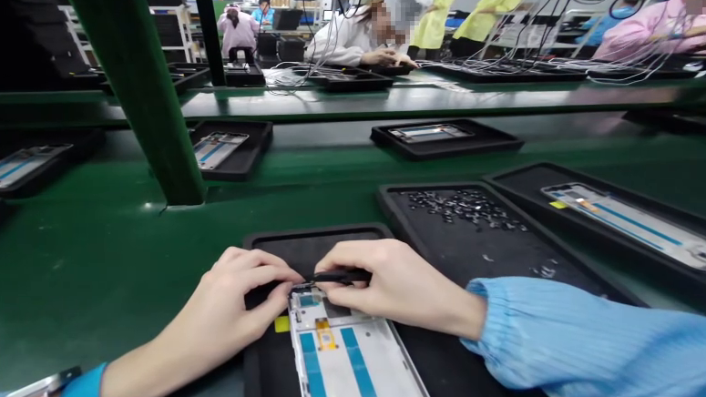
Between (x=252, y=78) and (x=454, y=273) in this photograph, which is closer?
(x=454, y=273)

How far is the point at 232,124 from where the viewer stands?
55.7cm

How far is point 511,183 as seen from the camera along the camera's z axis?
1.528 feet

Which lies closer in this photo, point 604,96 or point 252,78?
point 252,78

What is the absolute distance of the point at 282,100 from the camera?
849 mm

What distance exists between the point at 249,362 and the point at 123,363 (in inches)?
3.04

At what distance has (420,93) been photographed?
3731 mm

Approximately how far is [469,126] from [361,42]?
3.014 ft

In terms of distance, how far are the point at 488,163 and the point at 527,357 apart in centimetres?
40.2

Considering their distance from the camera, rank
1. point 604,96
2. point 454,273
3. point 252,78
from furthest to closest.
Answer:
point 604,96 → point 252,78 → point 454,273

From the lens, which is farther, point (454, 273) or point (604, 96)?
point (604, 96)

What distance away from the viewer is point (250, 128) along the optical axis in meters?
0.55

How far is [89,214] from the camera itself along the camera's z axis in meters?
0.30

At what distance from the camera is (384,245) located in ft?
0.76

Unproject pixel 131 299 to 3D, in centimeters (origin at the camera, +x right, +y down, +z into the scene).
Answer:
(-19.6, 11.9, 23.5)

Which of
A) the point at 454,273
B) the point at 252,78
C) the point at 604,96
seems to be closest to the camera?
the point at 454,273

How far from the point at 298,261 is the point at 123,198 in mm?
268

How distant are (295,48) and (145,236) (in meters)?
3.36

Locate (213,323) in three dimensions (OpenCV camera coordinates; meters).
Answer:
(-0.091, 0.107, 0.186)

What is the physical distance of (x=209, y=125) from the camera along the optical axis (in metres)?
0.54

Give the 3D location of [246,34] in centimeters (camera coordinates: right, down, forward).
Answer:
(-139.2, -290.7, 327.4)

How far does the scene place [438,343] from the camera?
248 mm

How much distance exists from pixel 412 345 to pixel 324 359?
6.7 centimetres
